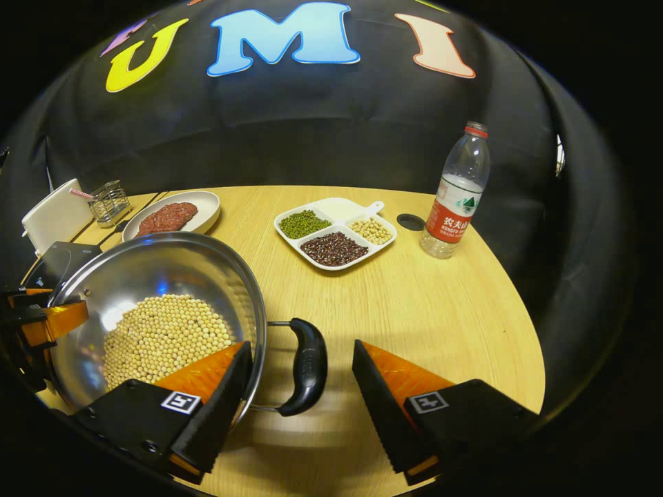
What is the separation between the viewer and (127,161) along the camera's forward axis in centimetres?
41.2

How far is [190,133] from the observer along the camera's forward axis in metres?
0.410

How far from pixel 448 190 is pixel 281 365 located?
11.65 inches

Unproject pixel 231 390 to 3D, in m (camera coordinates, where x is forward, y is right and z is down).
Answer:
(0.082, -0.048, 0.082)

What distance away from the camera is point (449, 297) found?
25.3cm

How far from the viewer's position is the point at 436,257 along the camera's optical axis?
31.3cm

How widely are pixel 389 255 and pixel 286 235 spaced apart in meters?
0.156

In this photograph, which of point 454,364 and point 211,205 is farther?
point 211,205

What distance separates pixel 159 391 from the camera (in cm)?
5.3

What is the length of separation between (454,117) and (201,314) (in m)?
0.655

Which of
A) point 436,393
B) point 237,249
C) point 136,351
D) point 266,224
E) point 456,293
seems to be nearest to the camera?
point 436,393

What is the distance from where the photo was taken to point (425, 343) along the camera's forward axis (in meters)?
0.202

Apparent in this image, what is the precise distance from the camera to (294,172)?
509mm

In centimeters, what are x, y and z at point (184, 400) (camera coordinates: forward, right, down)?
(5.3, -5.6, 7.0)

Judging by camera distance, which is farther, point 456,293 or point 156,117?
point 156,117

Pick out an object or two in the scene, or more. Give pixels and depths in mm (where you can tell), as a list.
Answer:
- water bottle [458,193]
- pot [157,310]: 188 mm

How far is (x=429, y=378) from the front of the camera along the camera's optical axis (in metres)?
0.089

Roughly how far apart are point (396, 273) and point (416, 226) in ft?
0.472
